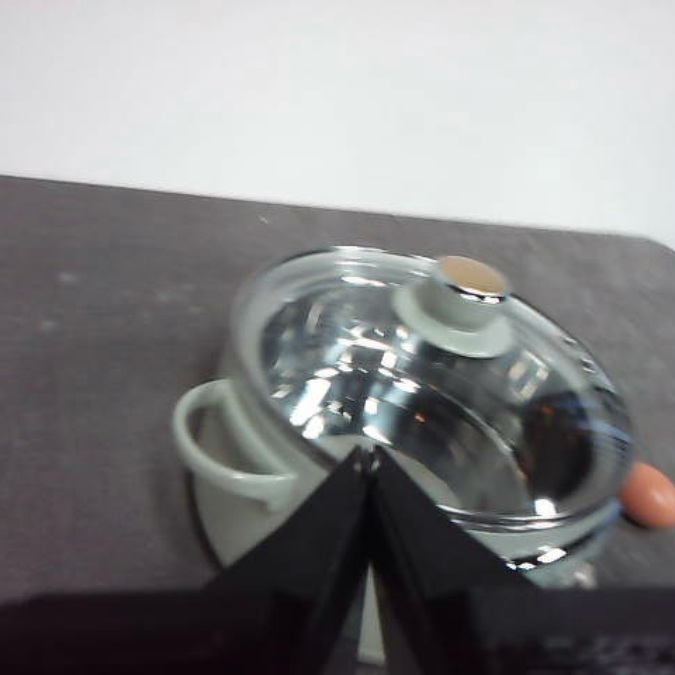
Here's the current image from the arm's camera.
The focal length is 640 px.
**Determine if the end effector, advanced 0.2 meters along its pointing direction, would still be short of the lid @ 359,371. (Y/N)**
Y

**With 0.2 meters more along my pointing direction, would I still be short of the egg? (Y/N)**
Y

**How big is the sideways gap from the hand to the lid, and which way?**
Left 0.006 meters

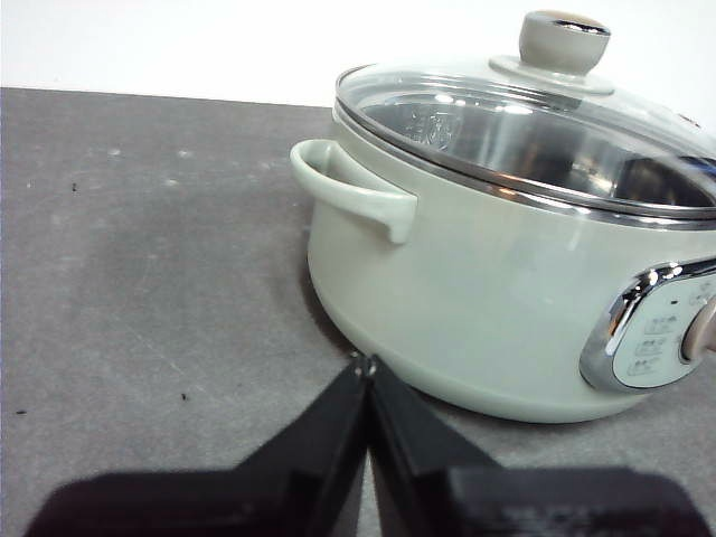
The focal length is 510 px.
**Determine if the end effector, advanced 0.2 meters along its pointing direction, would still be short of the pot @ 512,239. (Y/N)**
N

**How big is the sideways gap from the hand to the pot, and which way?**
Right 0.061 meters

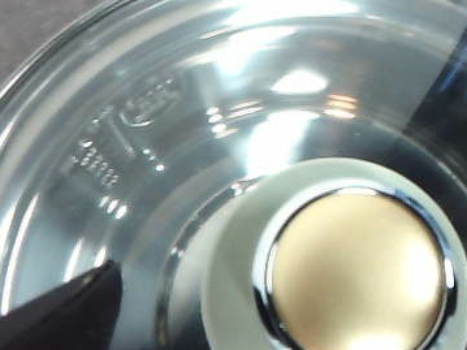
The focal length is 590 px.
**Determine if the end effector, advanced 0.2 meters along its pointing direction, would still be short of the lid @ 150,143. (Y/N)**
N

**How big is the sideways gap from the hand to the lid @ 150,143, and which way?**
Left 0.065 meters

